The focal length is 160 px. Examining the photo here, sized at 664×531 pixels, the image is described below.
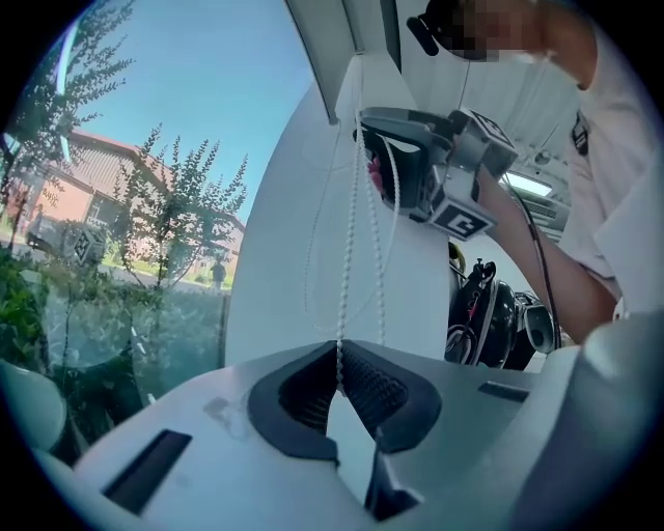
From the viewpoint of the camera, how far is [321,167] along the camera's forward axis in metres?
0.34

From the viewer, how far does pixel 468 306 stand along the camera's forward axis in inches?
17.21

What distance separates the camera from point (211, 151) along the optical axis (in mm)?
312
